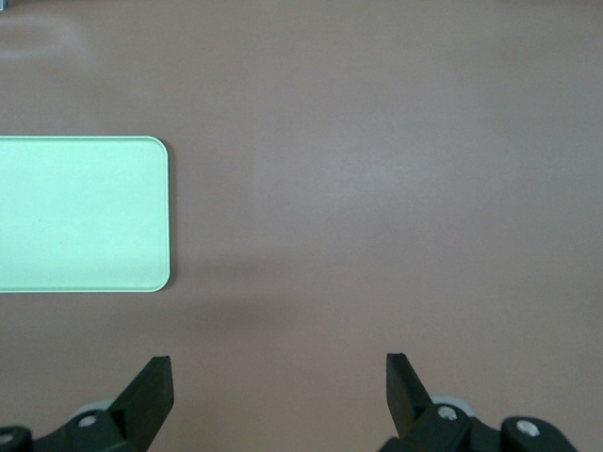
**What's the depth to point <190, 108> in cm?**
62

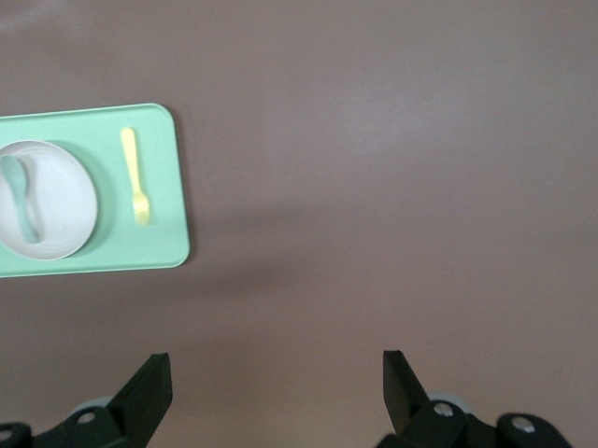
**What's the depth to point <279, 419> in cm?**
66

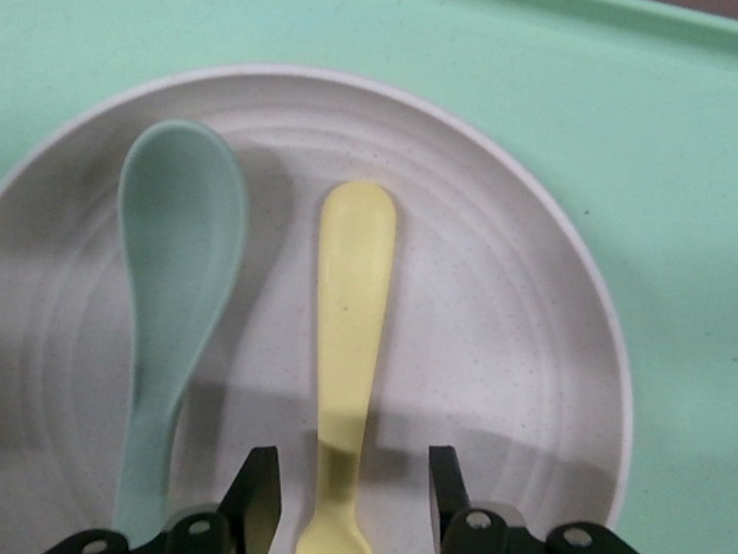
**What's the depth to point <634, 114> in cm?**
16

